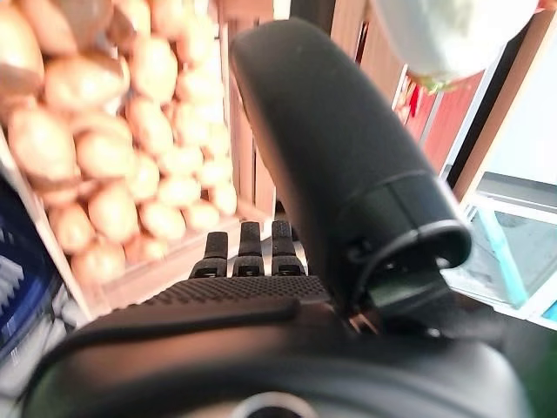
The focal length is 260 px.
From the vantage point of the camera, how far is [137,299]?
1.357 ft

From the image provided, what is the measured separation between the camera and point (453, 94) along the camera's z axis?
0.559 metres

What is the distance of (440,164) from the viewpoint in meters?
0.628

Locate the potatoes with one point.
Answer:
(87, 156)
